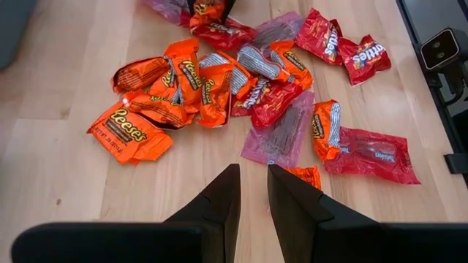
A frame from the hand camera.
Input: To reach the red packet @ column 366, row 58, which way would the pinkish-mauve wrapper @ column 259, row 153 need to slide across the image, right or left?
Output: Right
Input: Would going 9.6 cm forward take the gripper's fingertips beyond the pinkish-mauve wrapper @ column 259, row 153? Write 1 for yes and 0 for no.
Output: 0
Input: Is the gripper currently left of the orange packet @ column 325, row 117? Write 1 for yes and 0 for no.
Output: 1
